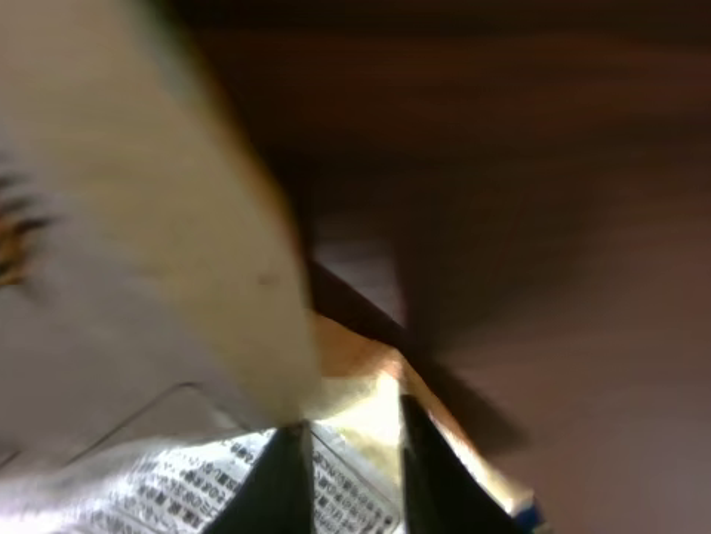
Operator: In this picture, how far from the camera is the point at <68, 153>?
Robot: The camera is separated from the point at <68, 153> by 7.1 centimeters.
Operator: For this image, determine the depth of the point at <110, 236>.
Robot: The z-distance from the camera to the point at <110, 236> is 7.9 centimeters.
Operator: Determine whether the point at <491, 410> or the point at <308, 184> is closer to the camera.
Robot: Comparing the point at <491, 410> and the point at <308, 184>, the smaller distance from the camera belongs to the point at <308, 184>.
